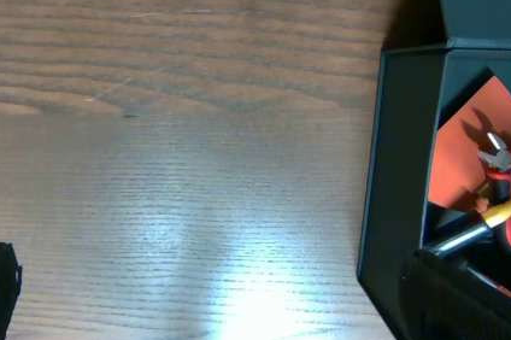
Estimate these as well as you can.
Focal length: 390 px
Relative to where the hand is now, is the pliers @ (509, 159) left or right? right
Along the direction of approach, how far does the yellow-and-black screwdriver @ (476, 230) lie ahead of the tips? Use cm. around 13.6 centimeters
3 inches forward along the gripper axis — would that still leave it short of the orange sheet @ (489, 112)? yes
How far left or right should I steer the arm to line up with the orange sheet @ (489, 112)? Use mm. right 198 millimeters
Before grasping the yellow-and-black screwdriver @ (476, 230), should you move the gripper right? yes
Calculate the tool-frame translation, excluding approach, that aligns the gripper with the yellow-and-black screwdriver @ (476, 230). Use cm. right 18.1 centimeters, down 10.5 centimeters
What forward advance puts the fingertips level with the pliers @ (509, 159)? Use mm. around 152 millimeters
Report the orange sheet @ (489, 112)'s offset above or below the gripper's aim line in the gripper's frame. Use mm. down 38 millimeters
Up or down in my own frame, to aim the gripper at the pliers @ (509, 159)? down
